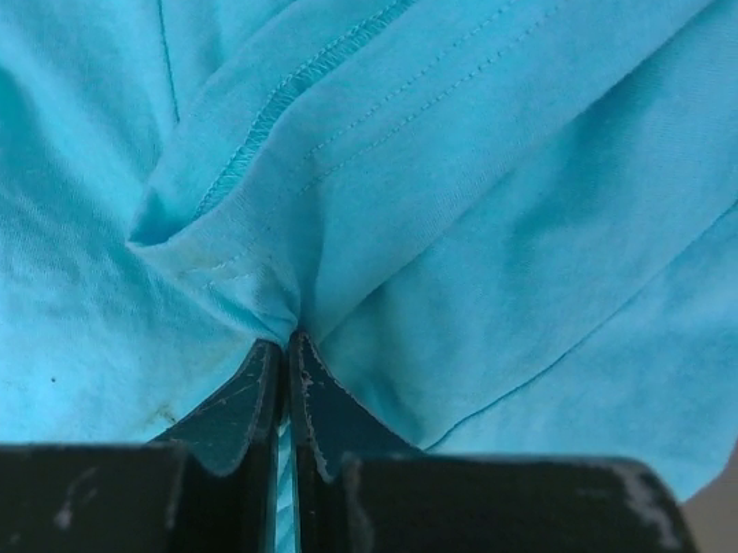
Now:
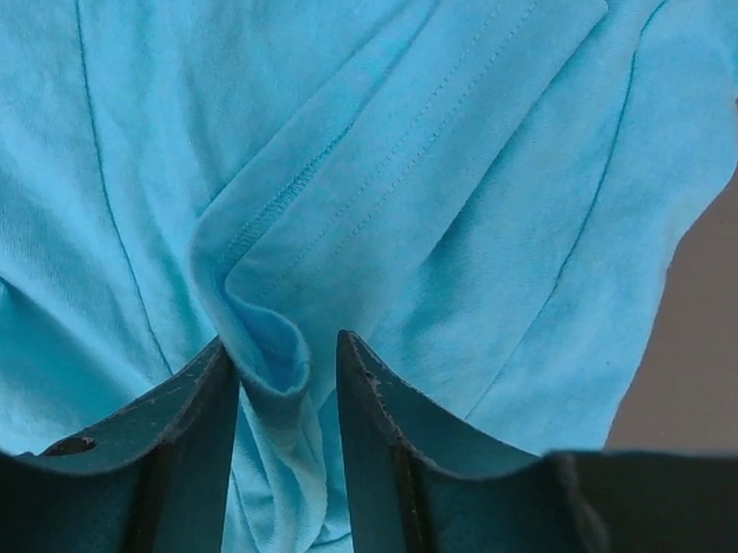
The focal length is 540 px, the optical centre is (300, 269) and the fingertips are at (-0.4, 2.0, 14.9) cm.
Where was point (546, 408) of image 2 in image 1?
[677, 352]
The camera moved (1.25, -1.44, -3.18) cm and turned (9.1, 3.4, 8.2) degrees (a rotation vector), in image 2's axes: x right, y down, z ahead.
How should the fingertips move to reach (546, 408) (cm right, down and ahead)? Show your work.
Match in image 1: (677, 352)
Lens distortion: small
With the camera's turn undone = (677, 352) rotated by (-9.1, -3.4, -8.2) degrees = (655, 384)
Parallax in x = 655 - 546 = 109 px
Pixels from centre = 655 - 300 = 355 px
Depth = (focal length · move right - pixels from centre · move ahead) / parallax = (540 · 1.25 - 355 · (-3.18)) / 109 = (675 - (-1128.9)) / 109 = 1803.9 / 109 = 16.5 cm
Right of the camera = (x - centre x) · depth / focal length = (546 - 300) · 16.5 / 540 = 7.5 cm
Down from the camera = (y - centre y) · depth / focal length = (408 - 269) · 16.5 / 540 = 4.2 cm
Offset = (right, down, depth) - fingertips = (7.5, 4.2, 16.5) - (-0.4, 2.0, 14.9) = (7.9, 2.2, 1.6) cm
Between the fingers? no
